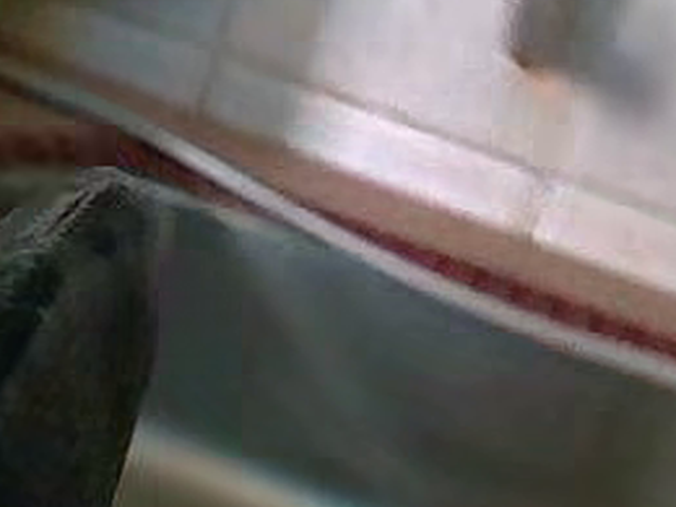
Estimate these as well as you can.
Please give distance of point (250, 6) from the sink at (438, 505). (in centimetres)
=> 27.7
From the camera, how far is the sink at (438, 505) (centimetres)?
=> 52.2
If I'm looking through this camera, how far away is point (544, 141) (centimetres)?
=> 54.5
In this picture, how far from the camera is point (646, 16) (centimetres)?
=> 51.1
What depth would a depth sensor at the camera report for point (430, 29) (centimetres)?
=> 54.3
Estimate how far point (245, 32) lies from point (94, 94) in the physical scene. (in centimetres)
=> 8.9
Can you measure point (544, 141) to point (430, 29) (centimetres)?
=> 8.4
